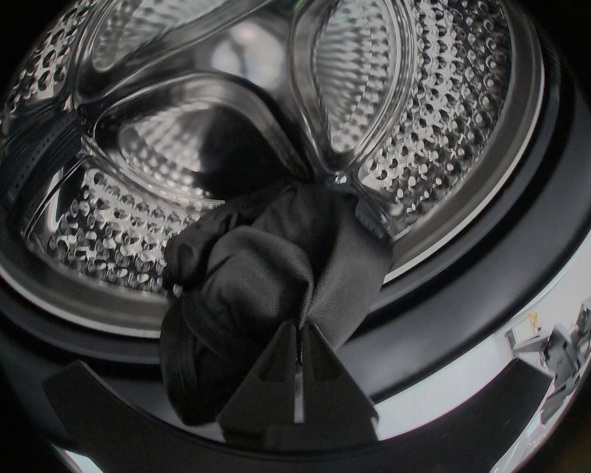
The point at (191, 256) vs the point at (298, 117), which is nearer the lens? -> the point at (191, 256)
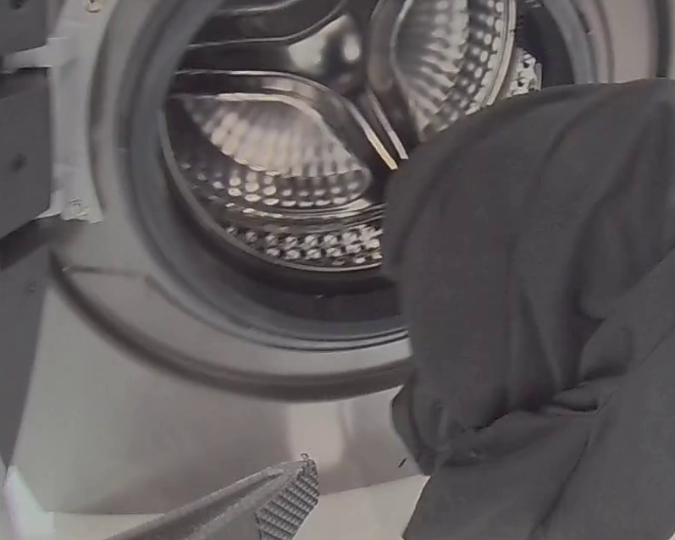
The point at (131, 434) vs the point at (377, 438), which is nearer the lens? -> the point at (131, 434)
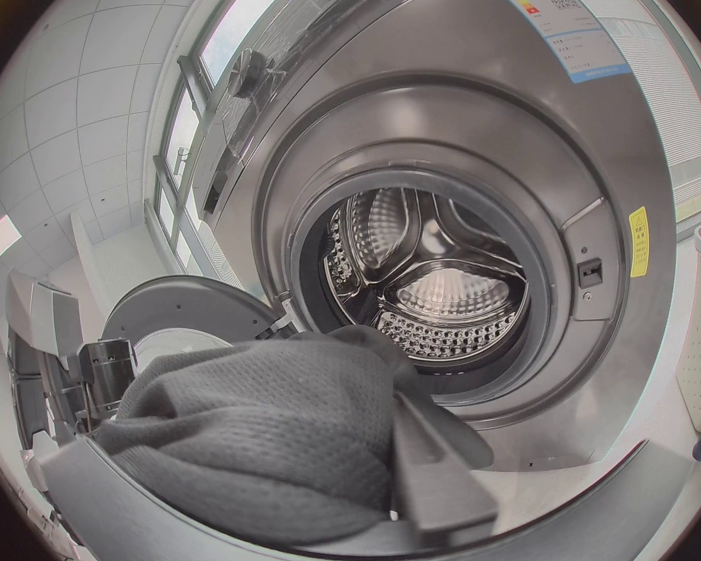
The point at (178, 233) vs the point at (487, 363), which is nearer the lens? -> the point at (487, 363)
